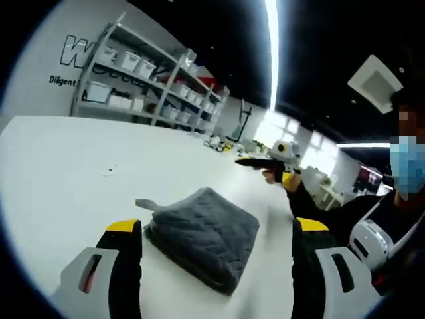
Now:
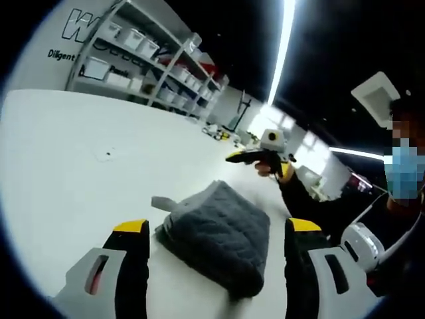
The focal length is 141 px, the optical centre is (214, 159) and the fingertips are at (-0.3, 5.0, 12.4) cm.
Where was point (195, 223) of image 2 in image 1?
[169, 221]
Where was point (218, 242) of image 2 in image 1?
[187, 237]
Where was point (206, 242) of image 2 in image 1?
[178, 236]
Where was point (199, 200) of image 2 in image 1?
[181, 204]
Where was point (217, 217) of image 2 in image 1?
[193, 217]
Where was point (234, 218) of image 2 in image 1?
[213, 219]
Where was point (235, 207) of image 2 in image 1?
[217, 210]
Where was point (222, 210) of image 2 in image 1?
[201, 212]
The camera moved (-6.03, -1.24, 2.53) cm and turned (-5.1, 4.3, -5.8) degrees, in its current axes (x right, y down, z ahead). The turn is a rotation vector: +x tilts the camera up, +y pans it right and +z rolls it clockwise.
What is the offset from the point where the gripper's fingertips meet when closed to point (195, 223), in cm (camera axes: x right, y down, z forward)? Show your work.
Same point in image 1: (169, 221)
Lens distortion: too large to triangulate
Depth by eye ≈ 15.0 cm
Right of the camera ≈ -2.3 cm
Down from the camera ≈ 7.4 cm
From the fingertips = (right, down, depth) - fingertips = (-2.3, 7.4, 15.0) - (-0.3, 5.0, 12.4) = (-2.0, 2.4, 2.6) cm
Would closing now pinch that exact spot? no
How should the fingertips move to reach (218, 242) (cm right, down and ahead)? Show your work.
Same point in image 1: (187, 237)
Lens distortion: too large to triangulate
Depth by eye ≈ 14.3 cm
Right of the camera ≈ 0.4 cm
Down from the camera ≈ 9.6 cm
From the fingertips = (right, down, depth) - fingertips = (0.4, 9.6, 14.3) - (-0.3, 5.0, 12.4) = (0.7, 4.6, 1.9) cm
Would closing now pinch that exact spot? no
